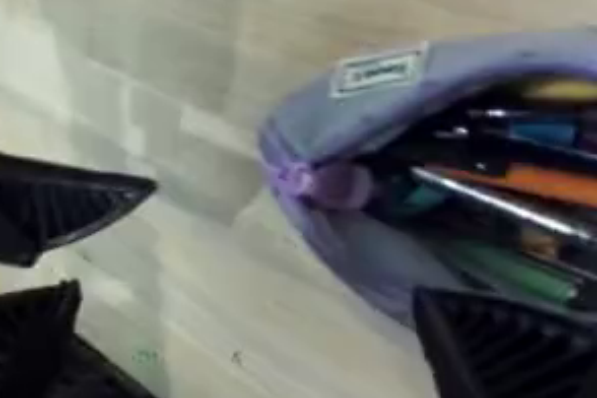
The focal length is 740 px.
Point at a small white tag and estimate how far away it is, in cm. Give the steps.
Position in the image: (384, 70)
Endpoints: (333, 81), (423, 63)
Apparent size = sqrt((423 - 333)**2 + (81 - 63)**2) = 92 px
Real size ~ 3.8 cm
Depth = focal length * real size / apparent size = 740 * 3.8 / 92 = 30.6 cm
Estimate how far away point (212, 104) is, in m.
0.42
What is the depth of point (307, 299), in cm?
40.1
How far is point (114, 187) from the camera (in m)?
0.34
